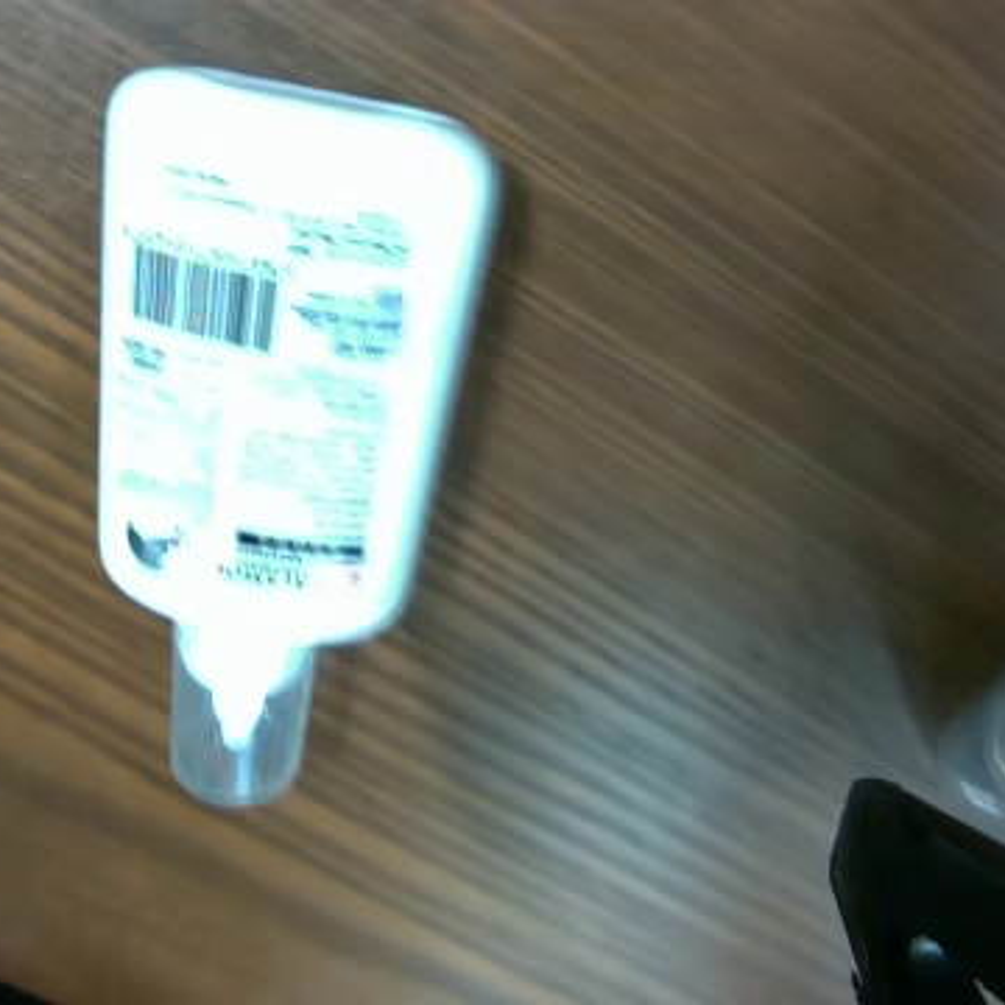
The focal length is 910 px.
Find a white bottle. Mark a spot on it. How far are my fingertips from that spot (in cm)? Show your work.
Where the fingertips would meet: at (395, 825), depth ~ 9.5 cm
White bottle: at (300, 199), depth ~ 13.4 cm
Forward = object depth - fingertip depth = 13.4 - 9.5 = 3.9 cm
Right of the fingertips ~ -1.5 cm
Down from the fingertips ~ -7.9 cm
Distance = sqrt(forward**2 + right**2 + down**2) = sqrt(3.9**2 + (-1.5)**2 + (-7.9)**2) = 8.9 cm
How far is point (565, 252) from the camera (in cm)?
16.6
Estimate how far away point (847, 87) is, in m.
0.15
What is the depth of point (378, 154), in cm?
13.3
